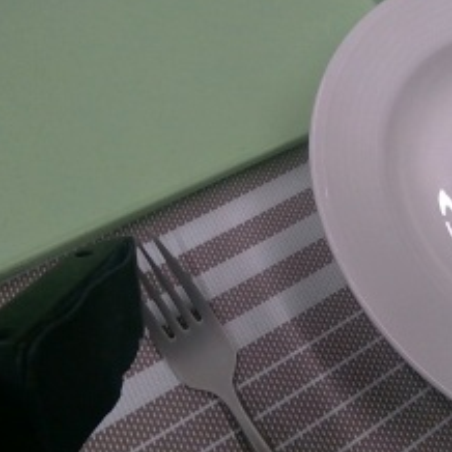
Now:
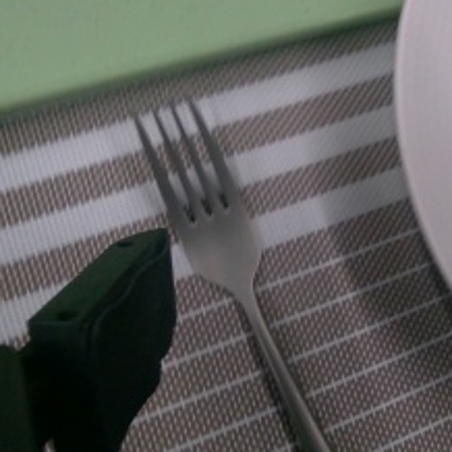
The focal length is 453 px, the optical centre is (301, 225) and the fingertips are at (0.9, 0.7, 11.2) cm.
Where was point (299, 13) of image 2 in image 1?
[232, 152]
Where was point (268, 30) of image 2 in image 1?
[210, 170]
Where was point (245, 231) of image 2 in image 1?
[219, 336]
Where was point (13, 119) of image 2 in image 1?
[11, 280]
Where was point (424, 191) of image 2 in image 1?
[355, 271]
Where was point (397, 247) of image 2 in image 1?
[355, 325]
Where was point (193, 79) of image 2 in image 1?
[155, 221]
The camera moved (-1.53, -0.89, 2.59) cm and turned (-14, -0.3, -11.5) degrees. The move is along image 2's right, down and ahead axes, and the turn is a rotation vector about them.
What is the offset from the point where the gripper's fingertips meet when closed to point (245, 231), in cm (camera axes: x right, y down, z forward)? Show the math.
Same point in image 1: (219, 336)
Lens distortion: small
With the camera's turn undone = (219, 336) rotated by (14, 0.3, 11.5) degrees = (214, 206)
Shift in x = 214 - 245 = -31 px
Pixels from centre = 214 - 301 = -87 px
Depth = (focal length · move right - pixels from centre · move ahead) / shift = (453 · (-1.53) - (-87) · 2.59) / (-31) = (-693.09 - (-225.33)) / (-31) = -467.76 / (-31) = 15.1 cm
Right of the camera = (x - centre x) · depth / focal length = (245 - 301) · 15.1 / 453 = -1.9 cm
Down from the camera = (y - centre y) · depth / focal length = (231 - 225) · 15.1 / 453 = 0.2 cm
From the fingertips = (right, down, depth) - fingertips = (-1.9, 0.2, 15.1) - (0.9, 0.7, 11.2) = (-2.8, -0.5, 3.9) cm
Is that point where the fingertips would close? no
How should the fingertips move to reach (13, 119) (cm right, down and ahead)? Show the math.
Same point in image 1: (11, 280)
Lens distortion: small
With the camera's turn undone = (11, 280) rotated by (14, 0.3, 11.5) degrees = (16, 110)
Shift in y = 110 - 119 = -9 px, too small to triangulate
Depth by eye ≈ 14.5 cm
Right of the camera = (x - centre x) · depth / focal length = (13 - 301) · 14.5 / 453 = -9.2 cm
Down from the camera = (y - centre y) · depth / focal length = (119 - 225) · 14.5 / 453 = -3.4 cm
From the fingertips = (right, down, depth) - fingertips = (-9.2, -3.4, 14.5) - (0.9, 0.7, 11.2) = (-10.1, -4.1, 3.3) cm
Is that point where the fingertips would close? no
